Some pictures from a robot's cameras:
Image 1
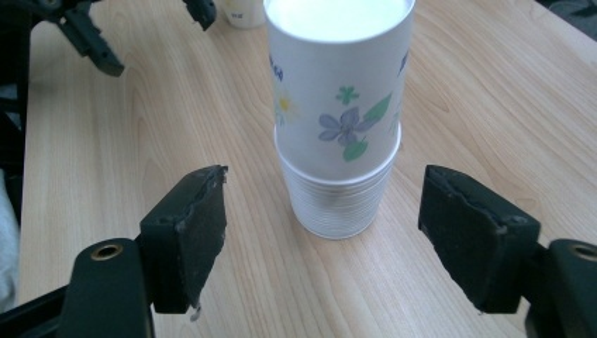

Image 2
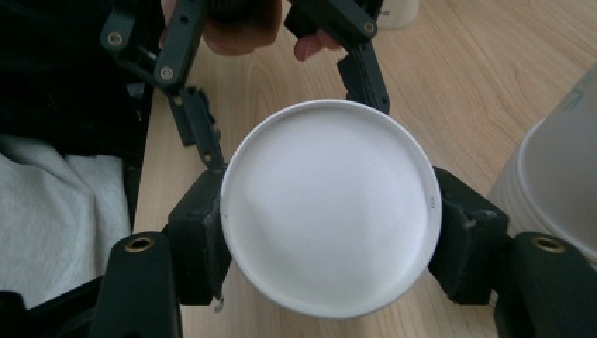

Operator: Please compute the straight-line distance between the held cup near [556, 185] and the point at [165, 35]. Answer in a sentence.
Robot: The 3D distance between the held cup near [556, 185] and the point at [165, 35] comes to 157 mm.
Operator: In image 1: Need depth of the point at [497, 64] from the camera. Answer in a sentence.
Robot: The camera is separated from the point at [497, 64] by 317 mm.
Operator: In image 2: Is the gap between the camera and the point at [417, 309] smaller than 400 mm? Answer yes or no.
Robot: Yes.
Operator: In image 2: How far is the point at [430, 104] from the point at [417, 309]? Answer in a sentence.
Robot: Measured point to point, the point at [430, 104] and the point at [417, 309] are 164 mm apart.
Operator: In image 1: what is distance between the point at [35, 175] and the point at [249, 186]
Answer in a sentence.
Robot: Measured point to point, the point at [35, 175] and the point at [249, 186] are 224 mm apart.
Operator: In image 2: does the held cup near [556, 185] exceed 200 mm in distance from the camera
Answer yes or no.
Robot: No.
